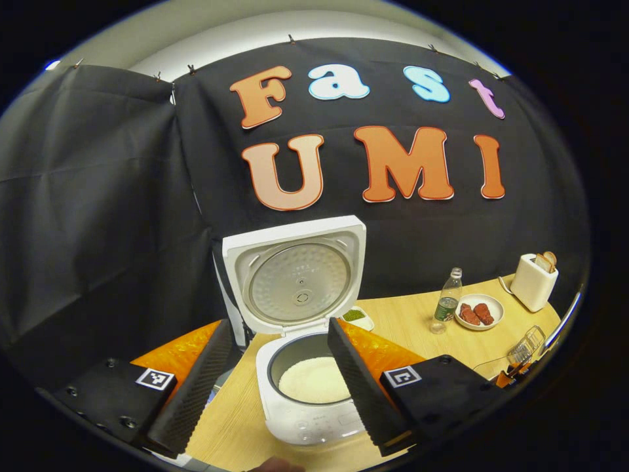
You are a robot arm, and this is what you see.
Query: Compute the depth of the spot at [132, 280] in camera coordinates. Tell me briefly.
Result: Looking through the camera, the spot at [132, 280] is about 463 mm away.
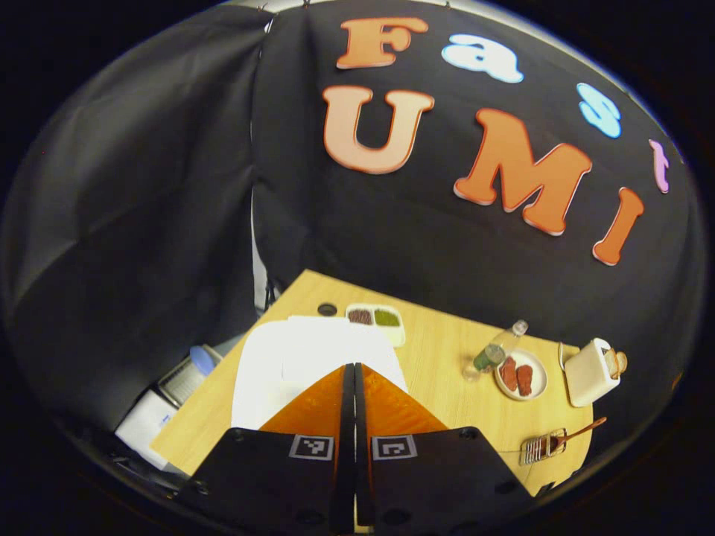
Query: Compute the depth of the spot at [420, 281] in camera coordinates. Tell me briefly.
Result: Looking through the camera, the spot at [420, 281] is about 776 mm away.
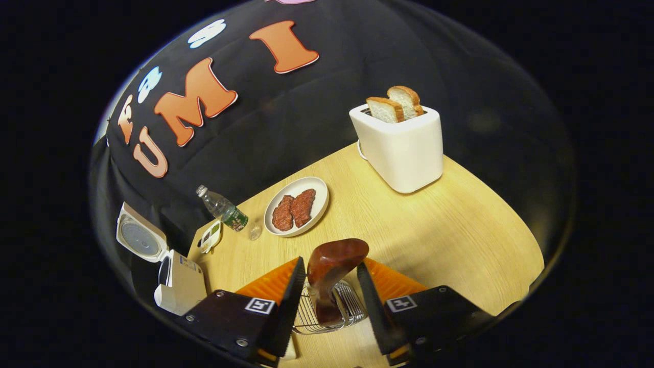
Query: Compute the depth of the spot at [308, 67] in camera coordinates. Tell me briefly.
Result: Looking through the camera, the spot at [308, 67] is about 410 mm away.
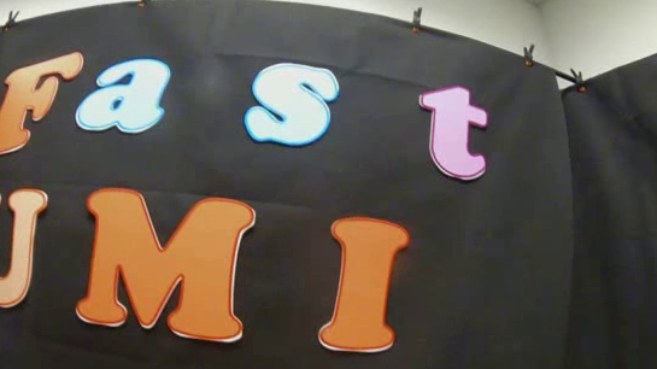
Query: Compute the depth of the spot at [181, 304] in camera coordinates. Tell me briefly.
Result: Looking through the camera, the spot at [181, 304] is about 683 mm away.
